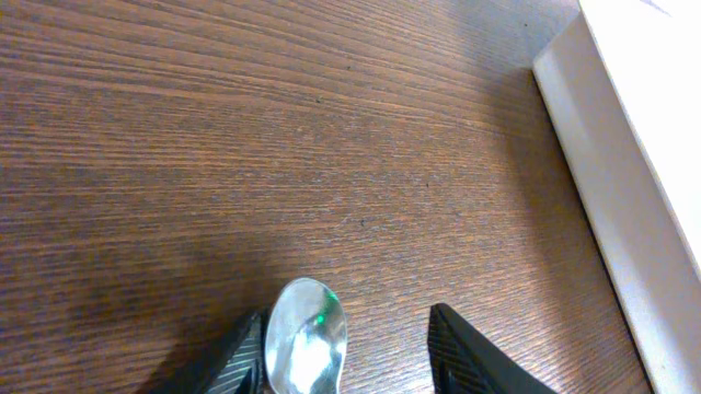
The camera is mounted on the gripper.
Straight-line distance, gripper fingertips to the shiny metal spoon at pixel (308, 335)? Answer: 1.3 centimeters
